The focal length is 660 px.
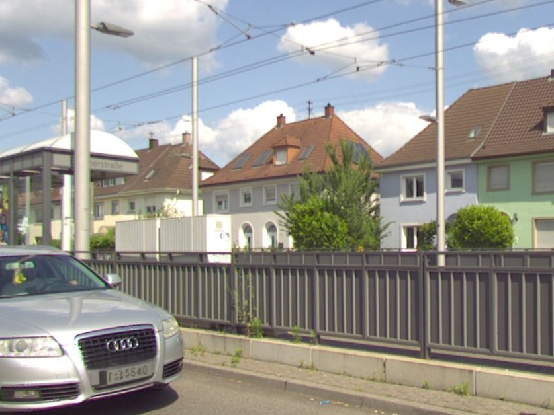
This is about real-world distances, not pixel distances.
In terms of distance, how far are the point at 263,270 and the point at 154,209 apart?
167 feet

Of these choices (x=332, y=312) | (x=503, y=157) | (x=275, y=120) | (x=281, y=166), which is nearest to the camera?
(x=332, y=312)

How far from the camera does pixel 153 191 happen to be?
186 ft

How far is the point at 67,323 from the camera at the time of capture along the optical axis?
5.94 metres

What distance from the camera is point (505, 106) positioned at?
37185 millimetres

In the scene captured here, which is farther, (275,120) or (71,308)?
(275,120)

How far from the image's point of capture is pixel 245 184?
4768cm

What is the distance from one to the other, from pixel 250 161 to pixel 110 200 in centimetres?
1657

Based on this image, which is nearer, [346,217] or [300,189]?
[346,217]

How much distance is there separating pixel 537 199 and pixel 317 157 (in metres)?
17.3

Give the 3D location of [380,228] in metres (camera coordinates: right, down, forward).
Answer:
(6.23, 1.22, 39.21)

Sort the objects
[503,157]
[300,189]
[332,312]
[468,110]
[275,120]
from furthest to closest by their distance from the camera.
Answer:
[275,120], [300,189], [468,110], [503,157], [332,312]

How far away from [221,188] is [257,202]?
3.71m

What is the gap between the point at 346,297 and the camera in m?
6.61

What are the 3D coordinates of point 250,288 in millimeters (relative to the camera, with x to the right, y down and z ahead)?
(-292, 905, 7667)

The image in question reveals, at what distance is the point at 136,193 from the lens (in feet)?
192

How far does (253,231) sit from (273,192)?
3265 millimetres

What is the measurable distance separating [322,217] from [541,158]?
39.5 ft

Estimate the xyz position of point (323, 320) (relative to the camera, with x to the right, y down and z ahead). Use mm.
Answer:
(492, 1147, 6843)

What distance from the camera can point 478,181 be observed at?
1366 inches

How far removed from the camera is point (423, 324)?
5.81m

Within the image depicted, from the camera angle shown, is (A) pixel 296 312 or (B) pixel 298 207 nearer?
(A) pixel 296 312

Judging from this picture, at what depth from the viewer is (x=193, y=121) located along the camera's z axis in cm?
2755
